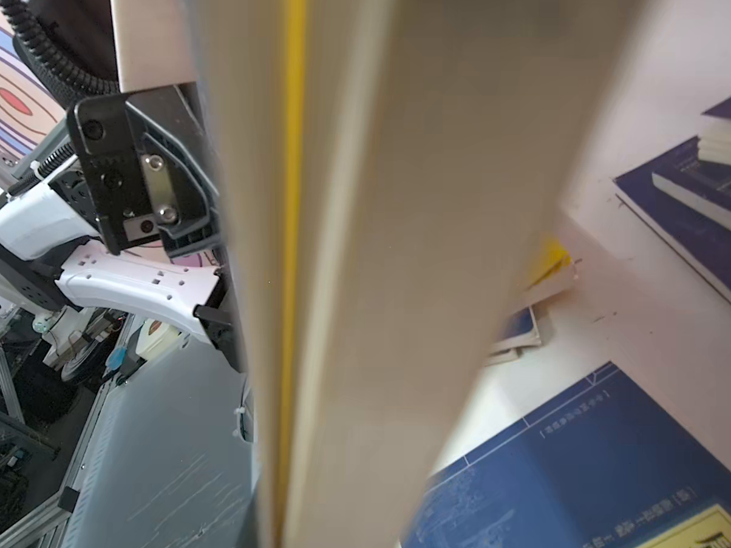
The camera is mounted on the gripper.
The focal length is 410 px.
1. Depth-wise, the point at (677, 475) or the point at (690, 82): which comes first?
The point at (677, 475).
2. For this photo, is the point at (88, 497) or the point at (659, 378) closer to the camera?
The point at (659, 378).
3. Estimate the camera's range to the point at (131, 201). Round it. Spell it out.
Seventeen centimetres.
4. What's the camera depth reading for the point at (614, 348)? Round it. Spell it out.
Thirty-two centimetres.
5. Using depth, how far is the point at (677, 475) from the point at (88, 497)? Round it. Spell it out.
Seventy-three centimetres.
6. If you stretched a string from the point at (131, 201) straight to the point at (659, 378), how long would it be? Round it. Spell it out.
Thirty-three centimetres.
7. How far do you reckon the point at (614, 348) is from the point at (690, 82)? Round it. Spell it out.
Twenty-eight centimetres.
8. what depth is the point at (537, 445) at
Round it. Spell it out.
Thirty-one centimetres.
